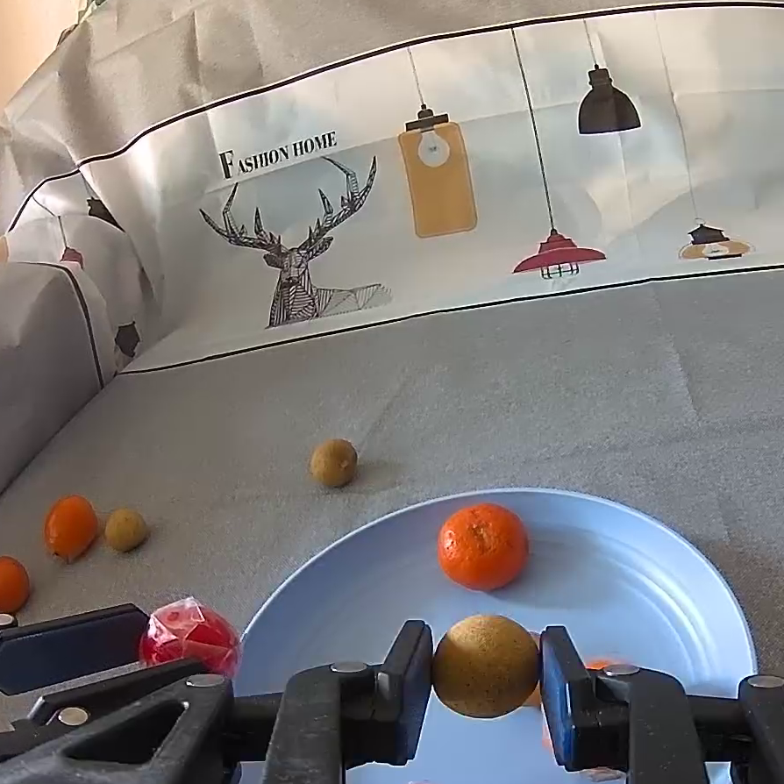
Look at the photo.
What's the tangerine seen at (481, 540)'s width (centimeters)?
3.8 centimeters

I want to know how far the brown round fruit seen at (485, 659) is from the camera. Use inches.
5.1 inches

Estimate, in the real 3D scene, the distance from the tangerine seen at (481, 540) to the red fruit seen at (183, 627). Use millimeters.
133 millimeters

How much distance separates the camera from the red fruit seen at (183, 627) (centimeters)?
17.2 centimeters

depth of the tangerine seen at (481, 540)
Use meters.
0.273 meters

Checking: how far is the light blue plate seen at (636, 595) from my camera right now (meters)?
0.261 meters

